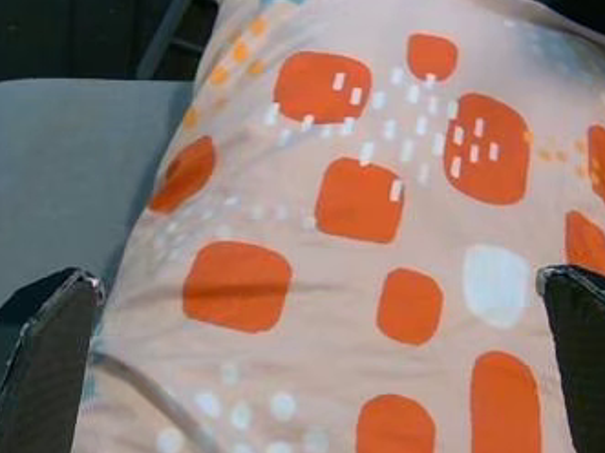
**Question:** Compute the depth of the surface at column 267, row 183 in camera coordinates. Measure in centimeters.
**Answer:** 46.8 cm

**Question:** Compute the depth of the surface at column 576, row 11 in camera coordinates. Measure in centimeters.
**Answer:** 65.8 cm

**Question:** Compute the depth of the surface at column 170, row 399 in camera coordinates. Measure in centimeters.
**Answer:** 38.7 cm

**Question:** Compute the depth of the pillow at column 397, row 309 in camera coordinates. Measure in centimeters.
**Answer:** 42.9 cm

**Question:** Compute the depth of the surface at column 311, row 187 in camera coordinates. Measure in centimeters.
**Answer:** 46.4 cm

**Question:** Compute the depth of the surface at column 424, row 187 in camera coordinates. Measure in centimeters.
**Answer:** 47.7 cm

